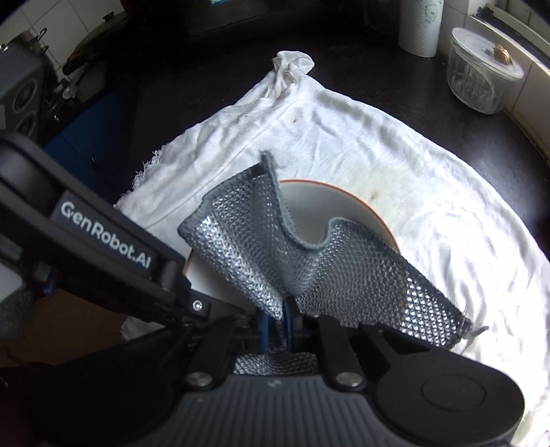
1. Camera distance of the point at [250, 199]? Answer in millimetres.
118 millimetres
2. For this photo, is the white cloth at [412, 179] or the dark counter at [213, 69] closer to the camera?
The white cloth
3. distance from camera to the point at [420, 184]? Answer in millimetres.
198 millimetres
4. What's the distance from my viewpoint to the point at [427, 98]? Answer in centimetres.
24.1 centimetres
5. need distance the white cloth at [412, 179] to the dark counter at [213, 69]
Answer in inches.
13.5 inches
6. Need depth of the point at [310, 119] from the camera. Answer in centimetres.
24.9 centimetres
